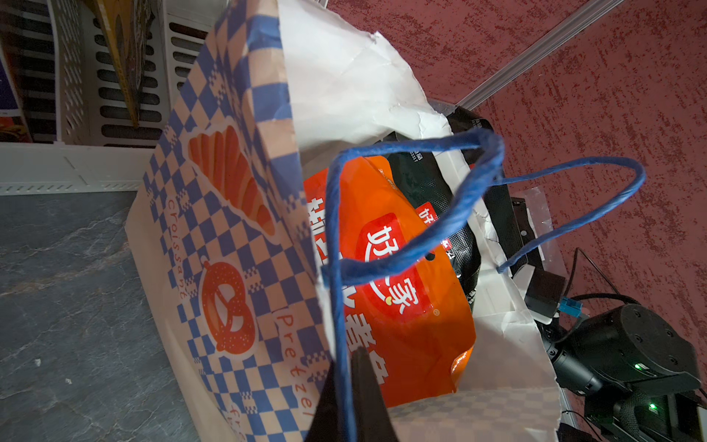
<question>what is distance of the point at 302,397 to the camera
(Unit: centimeters) Leave out the unit.</question>
<answer>11.4</answer>
<question>What's the camera's distance to the point at 462,269? (Unit: centimeters) Leave out the unit.</question>
<answer>21.8</answer>
<question>Let me know the depth of the point at 214,296. (Unit: centimeters) Leave out the unit.</question>
<answer>15.0</answer>
